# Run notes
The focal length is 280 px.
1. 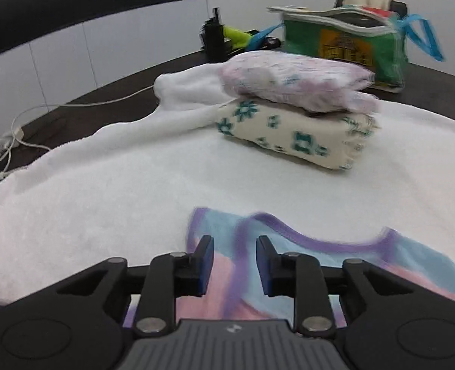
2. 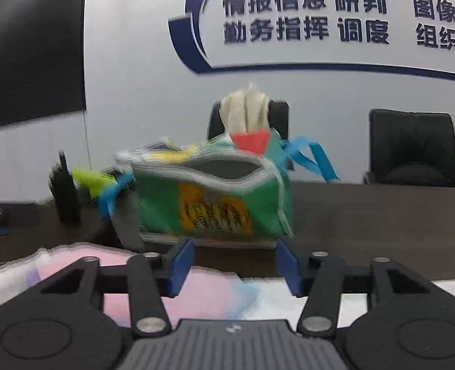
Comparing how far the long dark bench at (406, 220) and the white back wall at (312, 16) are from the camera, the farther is the white back wall.
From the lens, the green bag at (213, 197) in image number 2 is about 17.3 inches away.
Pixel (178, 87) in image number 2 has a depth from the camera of 97.6 inches.
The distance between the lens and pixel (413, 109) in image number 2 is 74.5 inches.
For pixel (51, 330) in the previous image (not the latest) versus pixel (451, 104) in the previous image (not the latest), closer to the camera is pixel (51, 330) in the previous image (not the latest).
